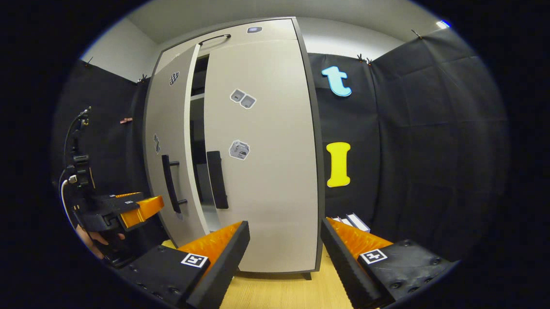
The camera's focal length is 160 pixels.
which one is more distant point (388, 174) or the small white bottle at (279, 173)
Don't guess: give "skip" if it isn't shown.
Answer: skip
Point (379, 179) and point (406, 147): distance, in mm?
Answer: 366
